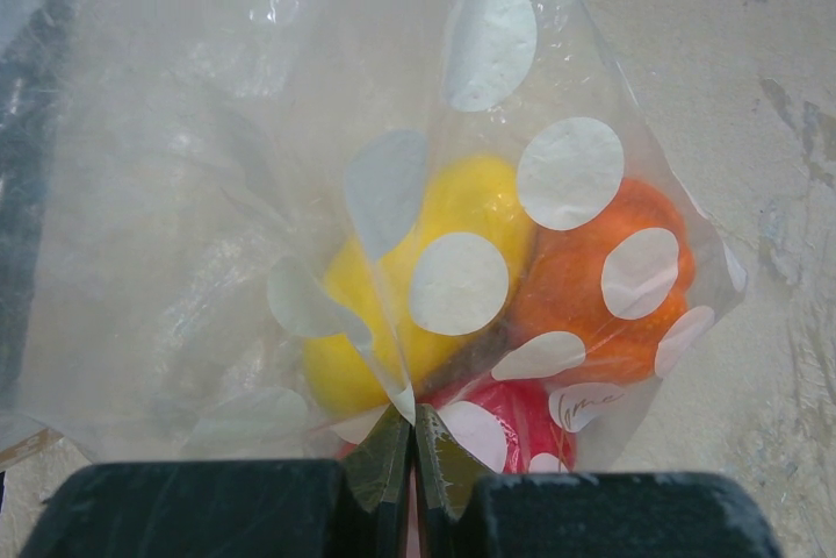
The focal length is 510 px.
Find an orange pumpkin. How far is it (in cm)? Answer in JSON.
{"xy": [560, 305], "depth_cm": 15.0}
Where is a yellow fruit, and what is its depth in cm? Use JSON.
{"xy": [470, 204], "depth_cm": 15.3}
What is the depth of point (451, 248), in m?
0.15
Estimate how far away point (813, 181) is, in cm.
27.5
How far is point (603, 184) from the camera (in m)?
0.15
